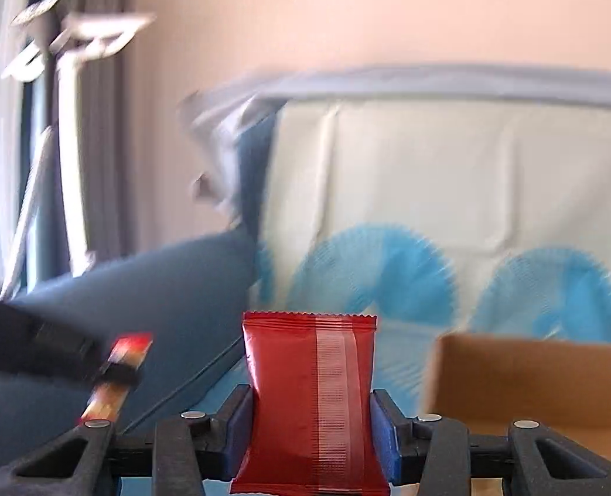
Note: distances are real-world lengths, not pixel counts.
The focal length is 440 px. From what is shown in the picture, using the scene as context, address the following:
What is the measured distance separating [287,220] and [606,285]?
552mm

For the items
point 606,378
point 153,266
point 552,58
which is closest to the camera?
point 606,378

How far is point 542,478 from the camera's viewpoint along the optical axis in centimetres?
6.0

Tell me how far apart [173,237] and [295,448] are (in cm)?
103.6

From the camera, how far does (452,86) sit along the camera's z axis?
2.293 feet

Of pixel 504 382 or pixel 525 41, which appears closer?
pixel 504 382

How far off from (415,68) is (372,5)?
22.3 centimetres

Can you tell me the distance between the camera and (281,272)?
28.83 inches

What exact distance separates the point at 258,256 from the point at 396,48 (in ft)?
1.720

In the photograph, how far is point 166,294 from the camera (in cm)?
51.7

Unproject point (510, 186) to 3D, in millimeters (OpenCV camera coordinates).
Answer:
(330, -106, 650)

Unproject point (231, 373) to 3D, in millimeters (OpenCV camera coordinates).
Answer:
(-109, 180, 609)

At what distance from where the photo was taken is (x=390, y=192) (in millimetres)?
707

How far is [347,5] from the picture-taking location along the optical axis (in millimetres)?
860

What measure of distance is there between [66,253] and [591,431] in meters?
0.979

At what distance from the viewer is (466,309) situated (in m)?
0.646

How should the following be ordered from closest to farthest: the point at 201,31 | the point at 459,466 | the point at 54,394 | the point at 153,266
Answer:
the point at 459,466, the point at 54,394, the point at 153,266, the point at 201,31

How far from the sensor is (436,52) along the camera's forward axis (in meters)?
0.819

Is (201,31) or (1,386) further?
(201,31)

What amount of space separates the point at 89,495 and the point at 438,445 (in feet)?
0.219

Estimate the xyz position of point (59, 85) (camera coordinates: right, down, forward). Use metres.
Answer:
(-0.495, -0.343, 0.745)

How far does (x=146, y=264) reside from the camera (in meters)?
0.571

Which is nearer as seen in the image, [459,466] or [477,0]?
[459,466]
